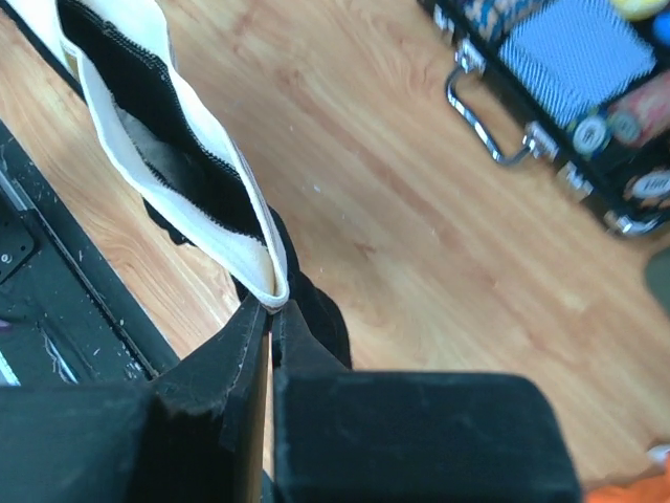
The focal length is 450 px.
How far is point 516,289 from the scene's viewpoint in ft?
1.300

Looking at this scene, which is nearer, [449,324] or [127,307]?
[449,324]

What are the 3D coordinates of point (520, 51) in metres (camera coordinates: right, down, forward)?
(0.159, -0.173, 0.403)

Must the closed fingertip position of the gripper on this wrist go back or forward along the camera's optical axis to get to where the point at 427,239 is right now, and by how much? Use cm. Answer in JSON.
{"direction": "forward", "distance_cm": 26.6}

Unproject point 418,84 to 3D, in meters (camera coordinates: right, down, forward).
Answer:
(0.079, -0.161, 0.439)

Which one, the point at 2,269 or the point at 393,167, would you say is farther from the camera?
the point at 2,269

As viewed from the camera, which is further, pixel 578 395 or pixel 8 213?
pixel 8 213

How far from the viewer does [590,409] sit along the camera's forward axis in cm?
37.4

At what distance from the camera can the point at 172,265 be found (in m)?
0.445

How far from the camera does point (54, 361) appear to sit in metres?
0.438

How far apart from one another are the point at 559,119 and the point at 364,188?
0.170 meters

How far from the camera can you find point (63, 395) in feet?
0.103

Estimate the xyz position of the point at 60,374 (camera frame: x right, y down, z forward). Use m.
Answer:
(-0.283, 0.127, 0.435)

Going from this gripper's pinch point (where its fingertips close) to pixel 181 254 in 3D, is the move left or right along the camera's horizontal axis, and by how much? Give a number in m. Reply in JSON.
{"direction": "left", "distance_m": 0.136}

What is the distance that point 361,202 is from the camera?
16.85 inches

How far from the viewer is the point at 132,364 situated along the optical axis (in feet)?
1.422

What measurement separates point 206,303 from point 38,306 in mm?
198

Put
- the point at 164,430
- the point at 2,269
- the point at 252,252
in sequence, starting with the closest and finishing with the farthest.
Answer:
the point at 164,430, the point at 252,252, the point at 2,269

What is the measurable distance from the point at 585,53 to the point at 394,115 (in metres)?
0.165

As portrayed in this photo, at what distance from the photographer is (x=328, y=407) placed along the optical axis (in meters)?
0.033

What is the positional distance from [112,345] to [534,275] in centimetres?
40.5

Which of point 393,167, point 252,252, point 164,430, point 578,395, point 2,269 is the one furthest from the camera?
point 2,269

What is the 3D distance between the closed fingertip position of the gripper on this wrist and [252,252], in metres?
0.029

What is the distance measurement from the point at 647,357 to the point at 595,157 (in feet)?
0.537

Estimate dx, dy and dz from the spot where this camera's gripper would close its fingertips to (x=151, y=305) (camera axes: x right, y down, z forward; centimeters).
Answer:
(-16.6, 3.8, 29.3)

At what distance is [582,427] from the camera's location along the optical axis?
1.221 feet

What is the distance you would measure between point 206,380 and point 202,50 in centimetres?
49.0
